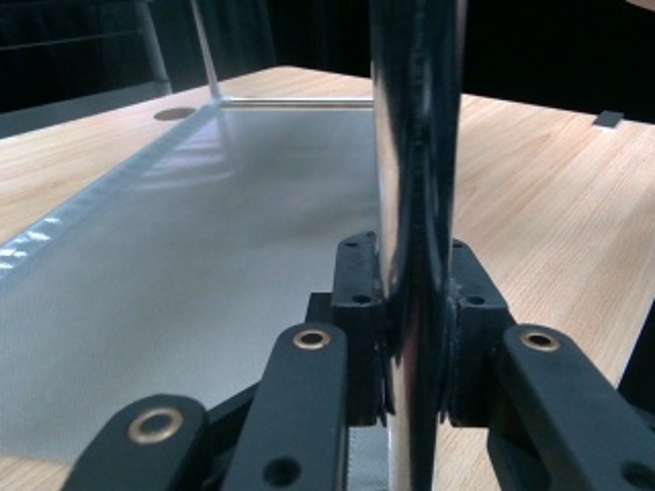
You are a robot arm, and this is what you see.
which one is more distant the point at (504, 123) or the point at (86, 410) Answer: point at (504, 123)
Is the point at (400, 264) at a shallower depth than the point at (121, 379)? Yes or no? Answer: yes
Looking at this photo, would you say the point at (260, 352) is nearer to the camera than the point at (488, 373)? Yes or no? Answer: no
